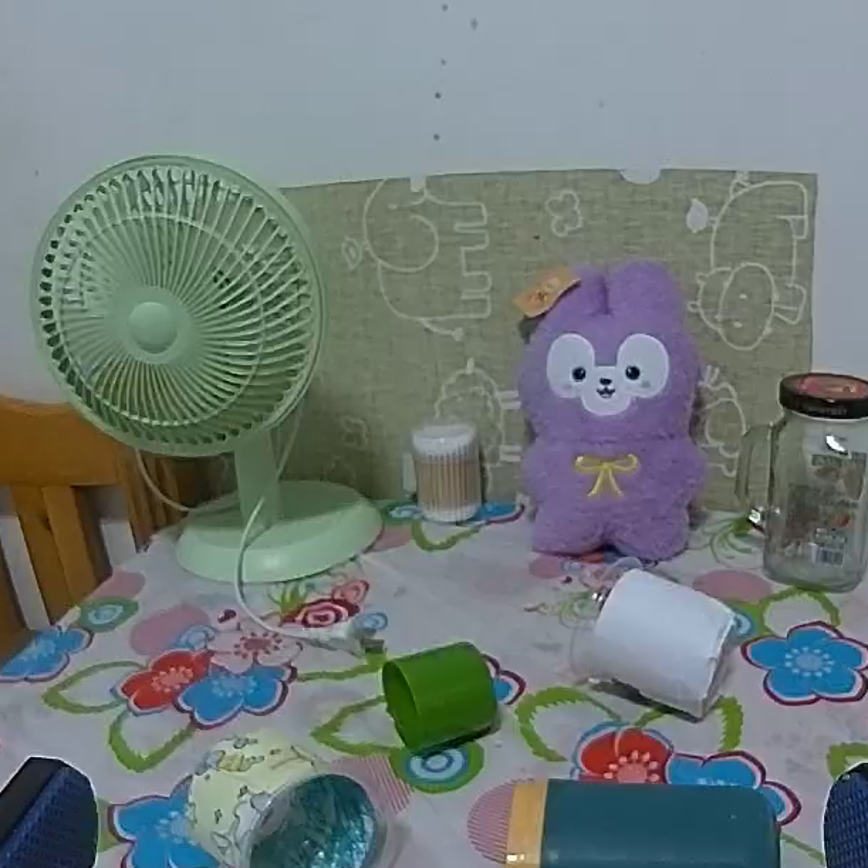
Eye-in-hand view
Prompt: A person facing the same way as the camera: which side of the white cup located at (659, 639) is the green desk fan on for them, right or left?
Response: Left.

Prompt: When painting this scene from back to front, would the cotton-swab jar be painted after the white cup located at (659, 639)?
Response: No.

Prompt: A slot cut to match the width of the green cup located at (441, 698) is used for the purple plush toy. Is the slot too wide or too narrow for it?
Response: Too narrow.

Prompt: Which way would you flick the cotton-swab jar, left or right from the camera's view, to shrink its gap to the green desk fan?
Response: Left.

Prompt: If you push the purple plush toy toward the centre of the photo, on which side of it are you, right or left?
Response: Right.

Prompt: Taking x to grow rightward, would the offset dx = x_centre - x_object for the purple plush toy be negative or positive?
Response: Negative.

